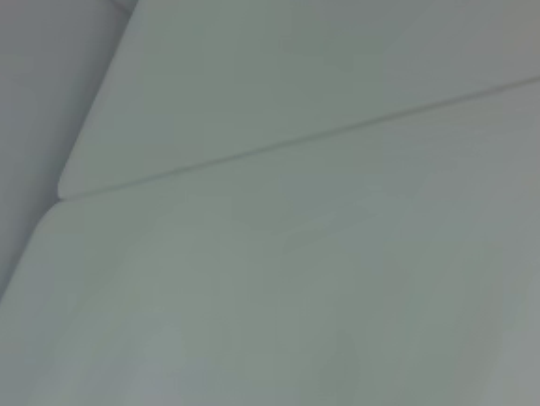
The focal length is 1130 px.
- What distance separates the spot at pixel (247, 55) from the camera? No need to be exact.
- The depth is 0.83 m.
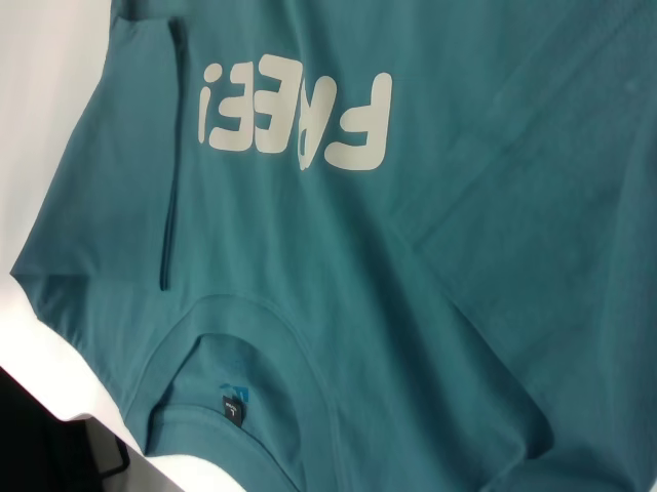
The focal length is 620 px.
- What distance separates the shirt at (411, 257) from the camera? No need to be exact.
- The depth is 0.27 m.
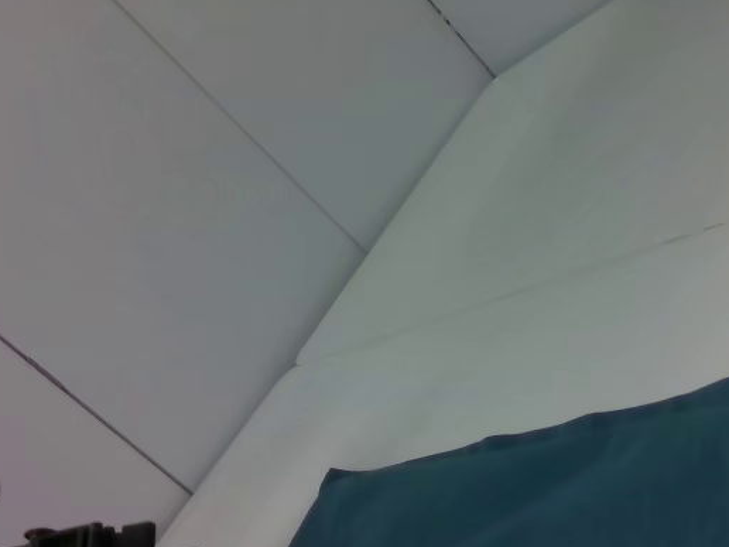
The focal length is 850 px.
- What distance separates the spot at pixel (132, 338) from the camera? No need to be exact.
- The depth is 0.98 m.
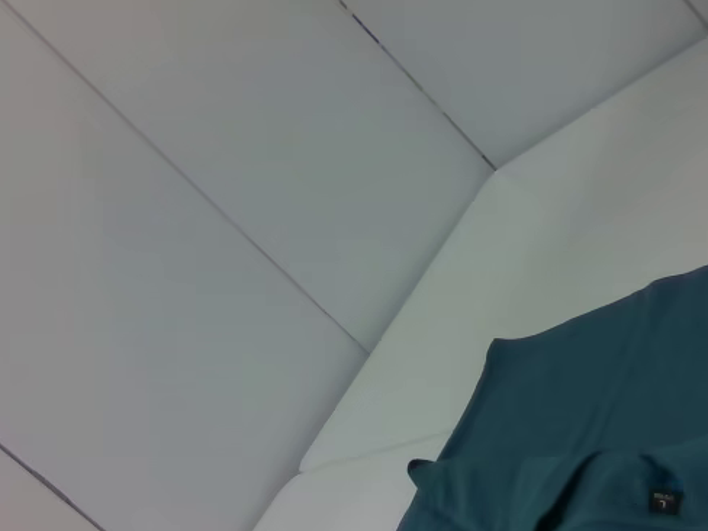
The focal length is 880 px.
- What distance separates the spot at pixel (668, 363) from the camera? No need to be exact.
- The depth is 0.57 m.
